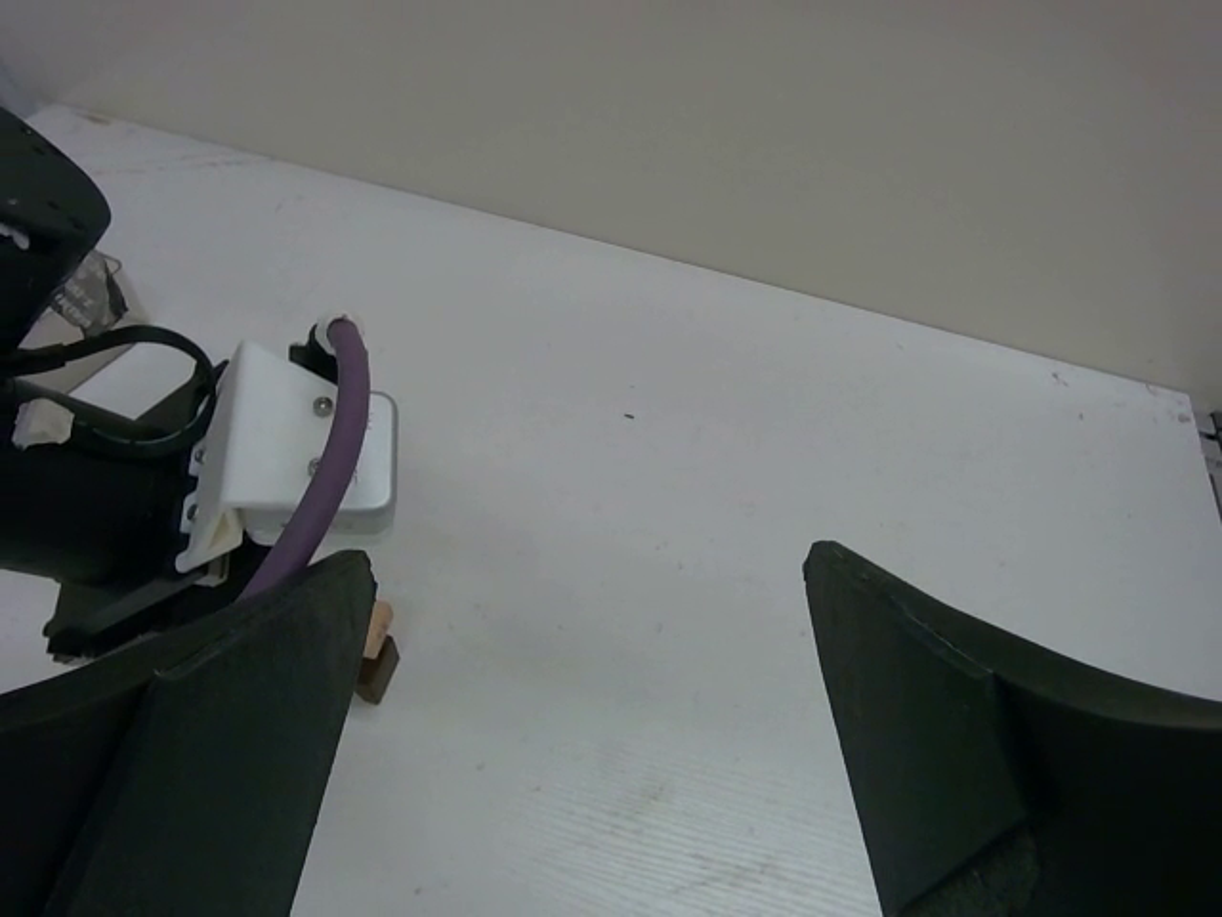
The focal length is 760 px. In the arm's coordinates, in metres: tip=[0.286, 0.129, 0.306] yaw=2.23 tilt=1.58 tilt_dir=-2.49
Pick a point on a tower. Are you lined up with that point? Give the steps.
Tower: pixel (382, 660)
Going straight down, the gripper lands at: (565, 884)
Error right in the image ≈ -0.100 m
Error up in the image ≈ 0.099 m
Image right, in the arm's axes = (cos(yaw), sin(yaw)) = (cos(2.23), sin(2.23)) = (-0.612, 0.790)
Image up, in the arm's axes = (-sin(yaw), cos(yaw)) = (-0.790, -0.612)
Move = error right × image right + error up × image up = -0.100 × (-0.612, 0.790) + 0.099 × (-0.790, -0.612) = (-0.017, -0.140) m
Goal = tip + move = (0.286, 0.129) + (-0.017, -0.140) = (0.269, -0.011) m
Distance to move = √((-0.017)² + (-0.140)²) = 0.141 m
Lined up (within 0.02 m)? 0.141 ≥ 0.02, so no
